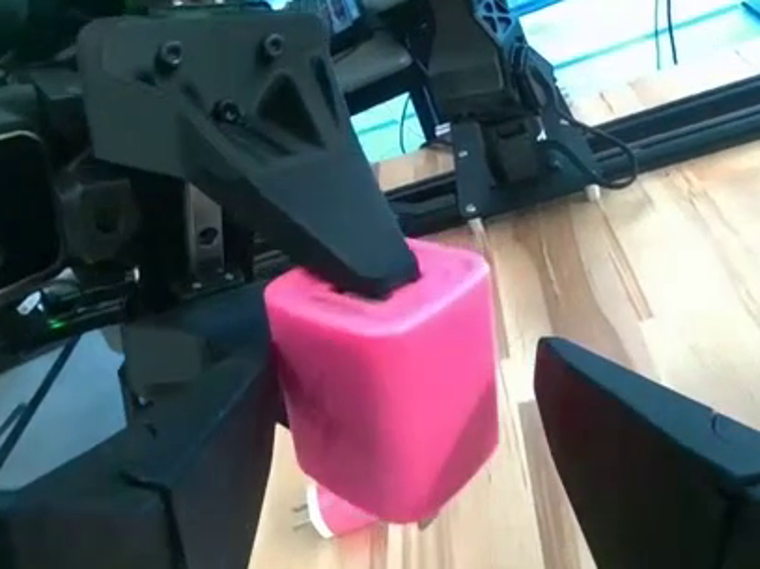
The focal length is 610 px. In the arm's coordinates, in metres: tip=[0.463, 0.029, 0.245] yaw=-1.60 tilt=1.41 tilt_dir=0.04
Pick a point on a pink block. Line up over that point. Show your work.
Pink block: pixel (383, 360)
Going straight down, the gripper lands at: (421, 364)
Offset right in the image: about -0.003 m
Offset up in the image: about -0.013 m
Image right, in the arm's axes = (cos(yaw), sin(yaw)) = (cos(-1.60), sin(-1.60)) = (-0.029, -1.000)
Image up, in the arm's axes = (-sin(yaw), cos(yaw)) = (1.000, -0.029)
Move = offset right * image right + offset up * image up = -0.003 * (-0.029, -1.000) + (-0.013) * (1.000, -0.029) = (-0.013, 0.003) m
Goal = tip + move = (0.463, 0.029) + (-0.013, 0.003) = (0.450, 0.032) m
Length of the move = sqrt((-0.013)^2 + 0.003^2) = 0.013 m
Already lined up (within 0.02 m)? 0.013 < 0.02, so yes
